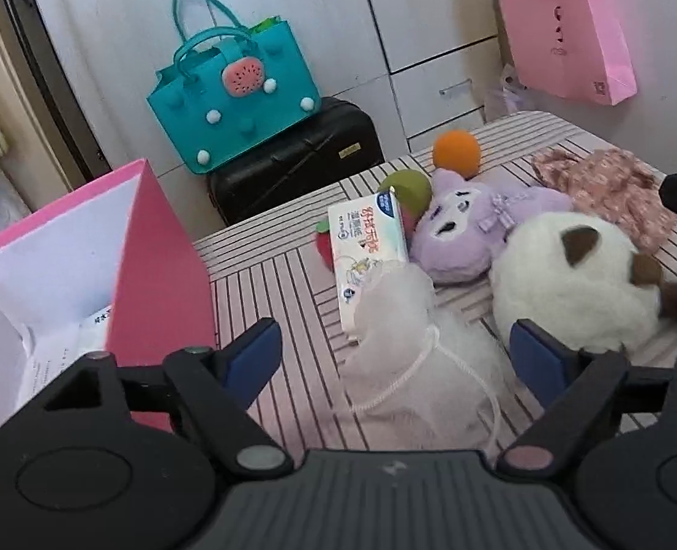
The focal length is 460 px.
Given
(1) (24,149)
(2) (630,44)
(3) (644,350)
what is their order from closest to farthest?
(3) (644,350), (2) (630,44), (1) (24,149)

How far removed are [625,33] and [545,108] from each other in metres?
0.368

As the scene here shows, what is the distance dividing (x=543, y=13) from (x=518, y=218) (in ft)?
2.548

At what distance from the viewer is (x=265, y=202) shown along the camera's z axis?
0.867m

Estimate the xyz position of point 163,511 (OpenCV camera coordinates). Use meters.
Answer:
(-0.024, 0.032, 0.052)

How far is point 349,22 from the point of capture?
935 millimetres

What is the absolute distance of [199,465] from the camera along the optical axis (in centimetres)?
6.2

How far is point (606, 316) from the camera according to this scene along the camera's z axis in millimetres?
169

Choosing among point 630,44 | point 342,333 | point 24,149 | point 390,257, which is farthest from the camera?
point 24,149

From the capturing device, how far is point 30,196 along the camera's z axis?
100.1cm

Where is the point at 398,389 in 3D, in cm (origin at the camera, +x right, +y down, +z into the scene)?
(2.5, 5.0, 19.3)

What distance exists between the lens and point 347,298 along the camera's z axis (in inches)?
10.27

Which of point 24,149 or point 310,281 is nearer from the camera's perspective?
point 310,281

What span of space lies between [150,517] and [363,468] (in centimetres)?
3.1

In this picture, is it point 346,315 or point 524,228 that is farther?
point 346,315

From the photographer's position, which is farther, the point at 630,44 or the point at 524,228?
the point at 630,44

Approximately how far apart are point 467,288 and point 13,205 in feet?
3.776

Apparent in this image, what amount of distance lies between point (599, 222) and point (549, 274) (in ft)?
0.114

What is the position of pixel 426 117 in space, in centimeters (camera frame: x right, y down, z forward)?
(23.0, -41.4, 113.9)

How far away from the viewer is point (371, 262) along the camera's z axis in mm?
259

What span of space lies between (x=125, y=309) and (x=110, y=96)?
2.902ft

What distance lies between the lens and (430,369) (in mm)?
193

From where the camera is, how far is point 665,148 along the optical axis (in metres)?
0.688
